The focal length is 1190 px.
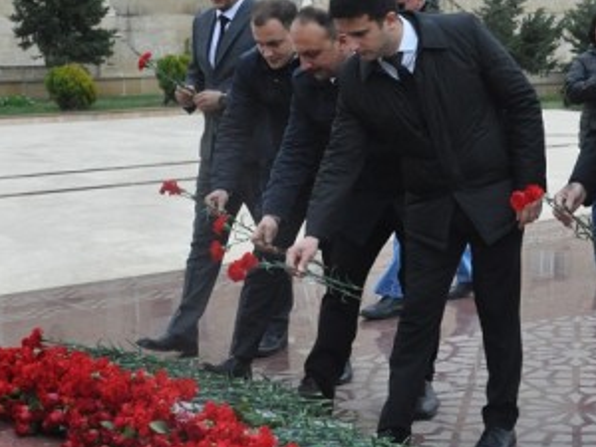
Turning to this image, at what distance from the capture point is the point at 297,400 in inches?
177

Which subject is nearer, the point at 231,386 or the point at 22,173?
the point at 231,386

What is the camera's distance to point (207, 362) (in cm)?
587

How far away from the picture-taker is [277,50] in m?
5.30

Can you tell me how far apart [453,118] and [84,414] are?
1656mm

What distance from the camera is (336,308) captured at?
4930 mm

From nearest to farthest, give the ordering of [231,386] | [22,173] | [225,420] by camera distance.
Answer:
[225,420]
[231,386]
[22,173]

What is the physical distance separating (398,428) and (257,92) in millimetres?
1918

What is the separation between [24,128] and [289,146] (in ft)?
53.4

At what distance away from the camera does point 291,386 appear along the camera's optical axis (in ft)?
16.9

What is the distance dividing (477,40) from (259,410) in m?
1.54

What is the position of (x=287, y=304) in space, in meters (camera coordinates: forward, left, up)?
(5.93, 0.05, -0.40)

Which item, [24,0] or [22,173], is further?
[24,0]

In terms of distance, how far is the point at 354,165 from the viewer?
14.7 ft

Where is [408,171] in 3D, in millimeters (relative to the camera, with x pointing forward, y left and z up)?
(4352, -402, 188)

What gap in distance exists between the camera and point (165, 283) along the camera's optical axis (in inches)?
305

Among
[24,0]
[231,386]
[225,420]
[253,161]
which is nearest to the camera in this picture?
[225,420]

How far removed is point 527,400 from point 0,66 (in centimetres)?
2247

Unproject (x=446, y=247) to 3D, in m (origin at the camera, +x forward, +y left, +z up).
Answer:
(4.27, -0.53, -0.09)

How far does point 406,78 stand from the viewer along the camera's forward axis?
13.9 feet

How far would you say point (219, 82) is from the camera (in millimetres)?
6069

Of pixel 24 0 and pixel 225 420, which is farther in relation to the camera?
pixel 24 0

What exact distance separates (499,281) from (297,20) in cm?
132
